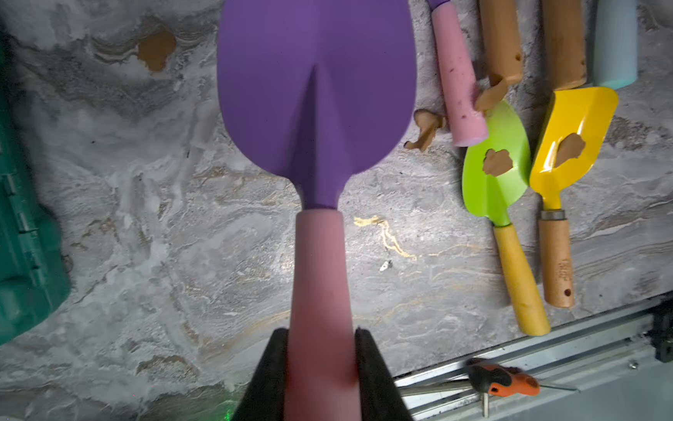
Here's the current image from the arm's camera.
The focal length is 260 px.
Estimate, in the real 3D scene, the distance from the spot at pixel (353, 81) to the spot at pixel (267, 2). Report lengths in meters. No need to be exact. Just the number. 0.04
Which of the spot at pixel (267, 2) and the spot at pixel (102, 340) is at the greater distance from the camera? spot at pixel (102, 340)
How do the spot at pixel (353, 81) and the spot at pixel (163, 389) compare, which is closer to the camera? spot at pixel (353, 81)
If I'm looking through this camera, how far away is the spot at pixel (587, 397), in meters? No need to be exact. Just the number. 0.34
